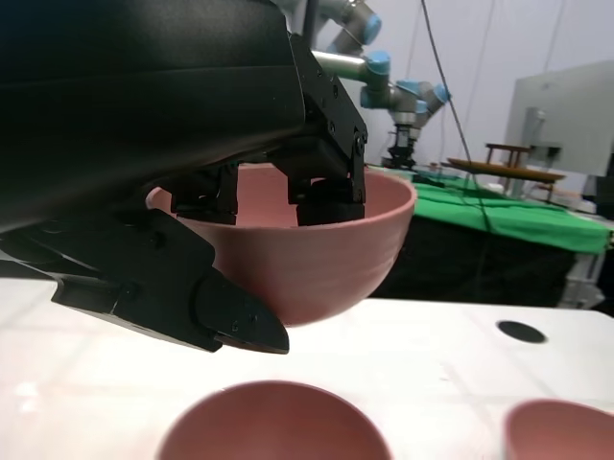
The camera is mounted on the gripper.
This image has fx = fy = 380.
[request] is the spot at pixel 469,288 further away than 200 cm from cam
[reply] No.
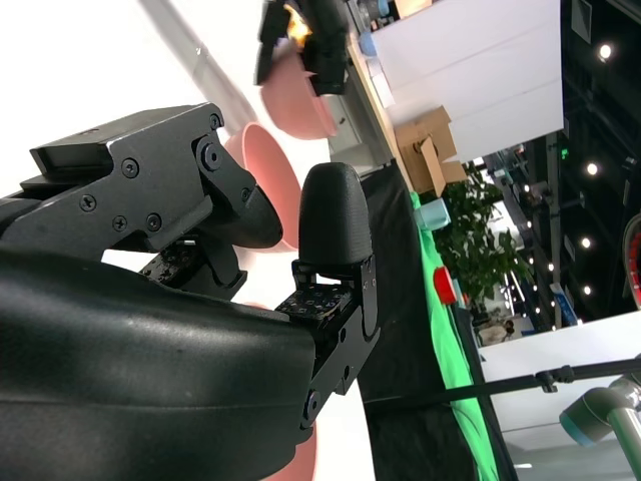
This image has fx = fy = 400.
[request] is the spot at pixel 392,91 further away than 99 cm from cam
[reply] Yes.
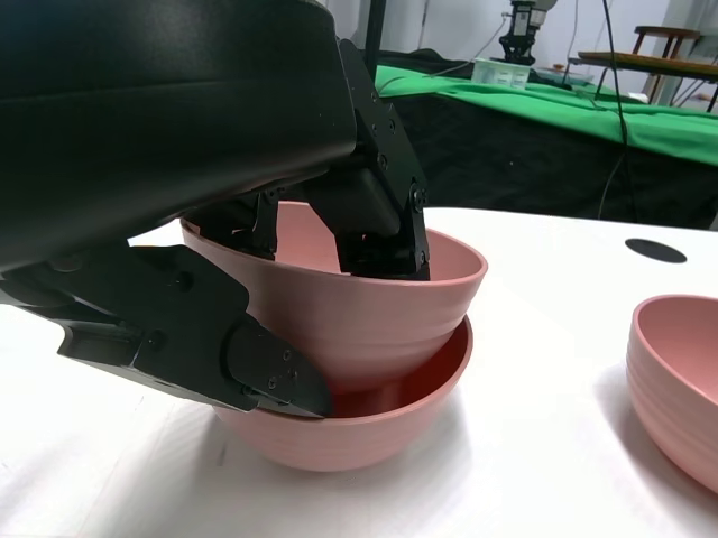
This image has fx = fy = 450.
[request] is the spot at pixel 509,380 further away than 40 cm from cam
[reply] No.
